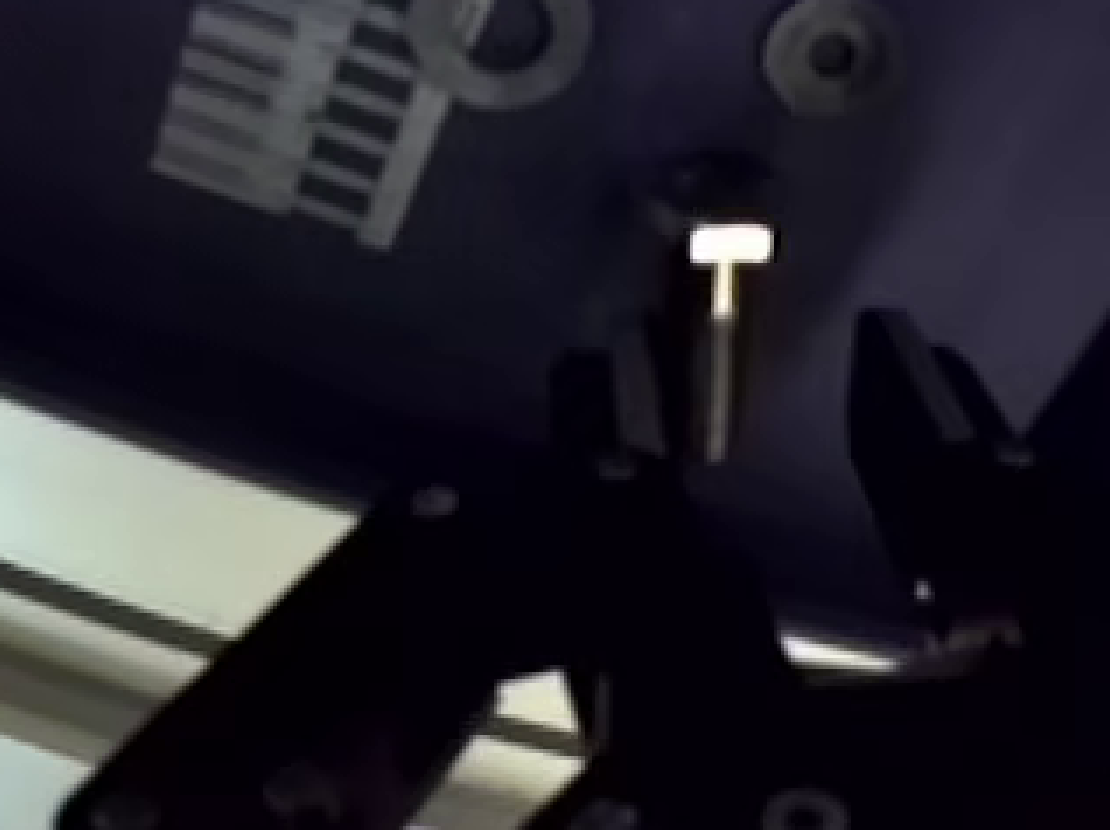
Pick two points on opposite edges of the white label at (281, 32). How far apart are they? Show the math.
Physical size ≈ 3.2 cm
Endpoints: (194, 4), (427, 81)
Apparent size = √((427 − 194)² + (81 − 4)²) = 245 px
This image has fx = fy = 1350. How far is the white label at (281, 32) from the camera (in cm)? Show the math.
Depth = focal length × physical size / apparent size = 1350 × 3.2 / 245 = 17.6 cm
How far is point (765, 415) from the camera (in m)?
0.202
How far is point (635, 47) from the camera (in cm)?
17.2
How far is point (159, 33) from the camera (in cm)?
17.2
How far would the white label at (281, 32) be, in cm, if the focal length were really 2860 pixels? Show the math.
Depth = focal length × physical size / apparent size = 2860 × 3.2 / 245 = 37.4 cm
